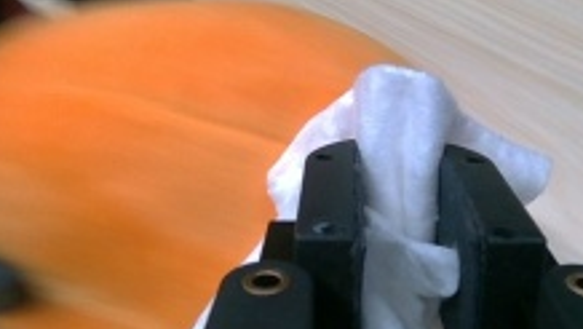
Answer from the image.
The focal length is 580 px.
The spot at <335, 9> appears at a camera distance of 30.5 centimeters.
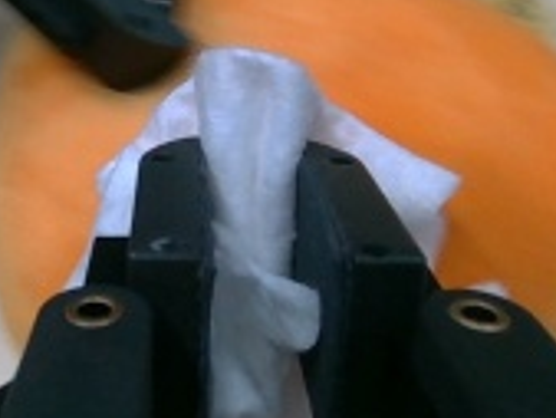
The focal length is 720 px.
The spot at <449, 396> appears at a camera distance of 6.2 centimeters.
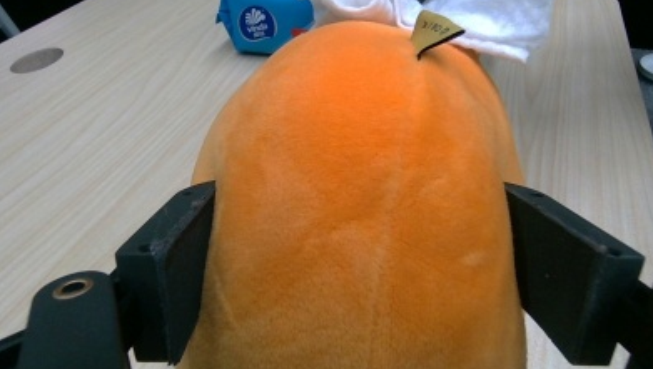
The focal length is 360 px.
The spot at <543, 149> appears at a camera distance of 21.7 centimeters.
